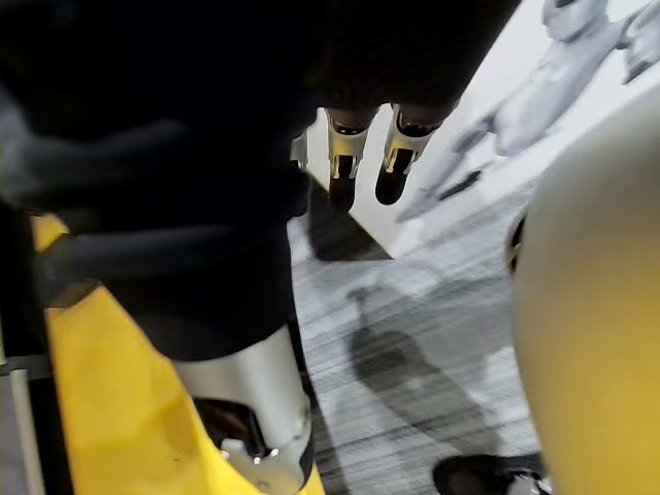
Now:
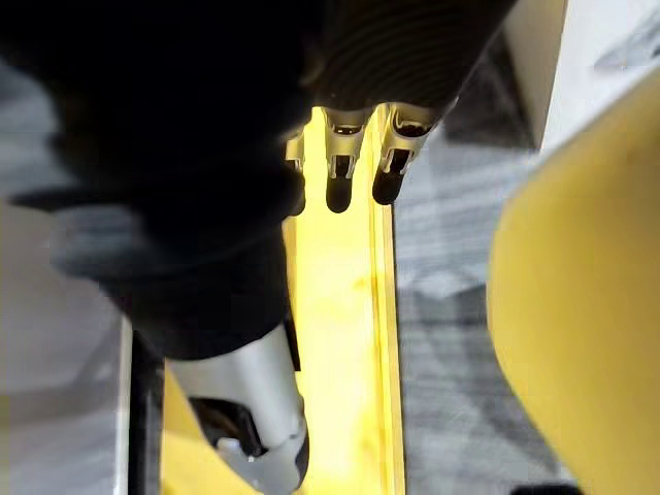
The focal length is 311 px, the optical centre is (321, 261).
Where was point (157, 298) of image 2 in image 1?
on the gripper
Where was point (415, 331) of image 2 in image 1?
[346, 462]
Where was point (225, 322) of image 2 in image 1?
on the gripper
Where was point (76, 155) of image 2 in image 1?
on the gripper
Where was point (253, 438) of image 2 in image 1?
on the gripper
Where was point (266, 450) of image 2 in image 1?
on the gripper
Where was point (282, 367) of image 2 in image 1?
on the gripper
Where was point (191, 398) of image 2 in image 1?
on the gripper
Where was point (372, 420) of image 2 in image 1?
out of view
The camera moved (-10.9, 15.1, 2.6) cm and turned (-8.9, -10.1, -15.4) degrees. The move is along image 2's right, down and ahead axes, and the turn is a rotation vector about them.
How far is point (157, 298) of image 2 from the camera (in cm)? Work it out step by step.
Same point in image 1: it moves with the camera, so can't triangulate
Estimated depth ≈ 5.8 cm
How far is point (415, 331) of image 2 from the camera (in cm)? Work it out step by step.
Same point in image 1: (346, 462)
Lens distortion: small
With the camera's turn undone = (346, 462) rotated by (8.9, 10.1, 15.4) degrees = (352, 408)
Shift in y = 408 - 331 = 77 px
Pixels from centre = 408 - 261 = 147 px
Depth = (focal length · move down - pixels from centre · move ahead) / shift = (311 · 15.1 - 147 · 2.6) / 77 = (4696.1 - 382.2) / 77 = 4313.9 / 77 = 56.0 cm
